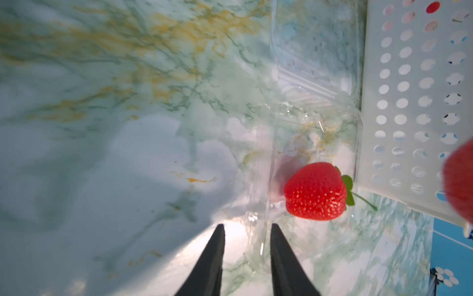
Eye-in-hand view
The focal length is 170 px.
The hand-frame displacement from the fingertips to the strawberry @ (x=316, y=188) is 50mm to the right, 8mm up and 26mm forward.
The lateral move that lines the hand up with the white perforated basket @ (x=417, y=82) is 155mm to the right.
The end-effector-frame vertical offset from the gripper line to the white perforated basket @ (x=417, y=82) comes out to 63mm up.
